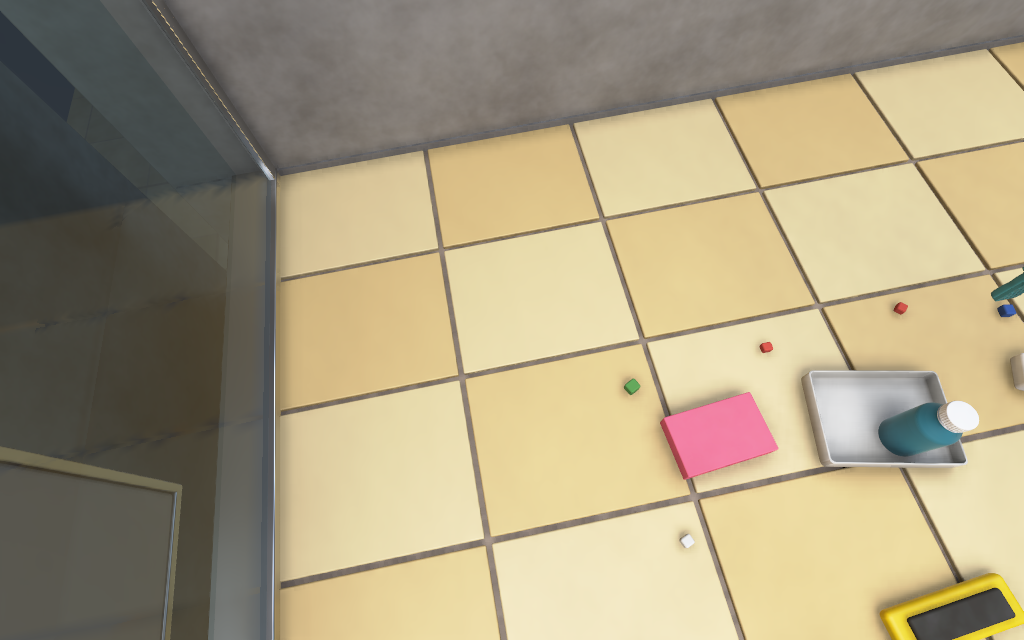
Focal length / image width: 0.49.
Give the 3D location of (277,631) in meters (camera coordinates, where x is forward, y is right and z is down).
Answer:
(0.688, -0.315, 0.418)

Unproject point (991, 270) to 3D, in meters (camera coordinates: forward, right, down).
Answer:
(0.886, 0.829, -0.086)

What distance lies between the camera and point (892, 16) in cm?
98.4

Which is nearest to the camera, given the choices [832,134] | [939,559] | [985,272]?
[939,559]

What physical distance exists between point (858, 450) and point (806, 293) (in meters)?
0.27

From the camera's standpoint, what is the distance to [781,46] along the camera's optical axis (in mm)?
997

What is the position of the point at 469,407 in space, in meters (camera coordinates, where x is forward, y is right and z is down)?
(0.817, -0.068, 0.140)

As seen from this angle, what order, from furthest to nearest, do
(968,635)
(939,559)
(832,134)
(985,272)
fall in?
(832,134) > (985,272) > (939,559) > (968,635)

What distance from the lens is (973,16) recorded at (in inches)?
40.27

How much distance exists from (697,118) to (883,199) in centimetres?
37.6

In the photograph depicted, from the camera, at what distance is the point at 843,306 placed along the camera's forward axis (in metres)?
0.86

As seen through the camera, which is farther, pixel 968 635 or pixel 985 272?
pixel 985 272

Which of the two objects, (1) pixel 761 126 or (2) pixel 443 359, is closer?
(2) pixel 443 359

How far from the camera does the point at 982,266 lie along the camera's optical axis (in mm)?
881

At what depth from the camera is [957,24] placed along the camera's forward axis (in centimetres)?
103.3

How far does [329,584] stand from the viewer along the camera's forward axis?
28.23 inches

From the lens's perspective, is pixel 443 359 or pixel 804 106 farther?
pixel 804 106

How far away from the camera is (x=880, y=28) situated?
1.00 meters

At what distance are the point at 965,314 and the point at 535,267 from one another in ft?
2.35

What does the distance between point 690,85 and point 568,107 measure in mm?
254

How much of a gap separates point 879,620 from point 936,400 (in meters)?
0.33

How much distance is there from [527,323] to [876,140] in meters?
0.79

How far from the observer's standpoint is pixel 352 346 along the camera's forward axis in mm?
870
